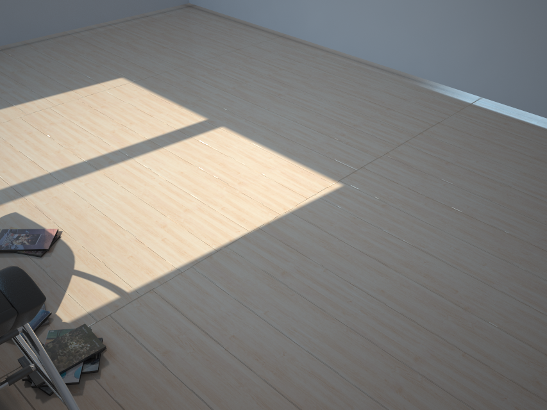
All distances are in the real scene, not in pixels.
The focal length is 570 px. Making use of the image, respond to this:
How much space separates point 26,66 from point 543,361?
16.5 ft

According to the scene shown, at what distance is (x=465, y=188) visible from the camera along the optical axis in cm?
373

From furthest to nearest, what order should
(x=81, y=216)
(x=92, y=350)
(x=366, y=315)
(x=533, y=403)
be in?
(x=81, y=216)
(x=366, y=315)
(x=92, y=350)
(x=533, y=403)

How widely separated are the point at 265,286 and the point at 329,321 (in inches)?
15.9

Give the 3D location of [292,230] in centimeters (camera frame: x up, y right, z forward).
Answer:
(-15, 11, 333)

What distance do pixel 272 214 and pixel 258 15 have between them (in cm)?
367

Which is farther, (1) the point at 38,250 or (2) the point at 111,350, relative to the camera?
(1) the point at 38,250

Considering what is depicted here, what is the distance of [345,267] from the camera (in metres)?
3.06

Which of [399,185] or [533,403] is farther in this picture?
[399,185]

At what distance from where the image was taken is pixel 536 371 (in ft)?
8.11

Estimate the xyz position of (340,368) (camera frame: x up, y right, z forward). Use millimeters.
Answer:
(-722, 298, 2494)

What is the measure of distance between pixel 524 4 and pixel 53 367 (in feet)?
13.5

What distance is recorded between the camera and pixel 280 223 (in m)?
3.40

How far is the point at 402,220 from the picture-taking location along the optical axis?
3419 millimetres

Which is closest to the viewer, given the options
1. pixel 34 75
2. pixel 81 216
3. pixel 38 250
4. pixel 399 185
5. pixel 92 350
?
pixel 92 350

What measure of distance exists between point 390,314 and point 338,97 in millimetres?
2613

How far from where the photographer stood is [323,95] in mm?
4960

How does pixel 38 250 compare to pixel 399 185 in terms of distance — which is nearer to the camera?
pixel 38 250

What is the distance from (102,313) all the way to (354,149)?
7.18 feet

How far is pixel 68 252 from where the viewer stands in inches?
125

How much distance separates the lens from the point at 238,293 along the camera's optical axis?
2.90 m

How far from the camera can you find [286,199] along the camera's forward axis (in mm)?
3608

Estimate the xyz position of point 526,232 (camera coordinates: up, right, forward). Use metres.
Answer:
(-0.16, 1.50, 3.32)
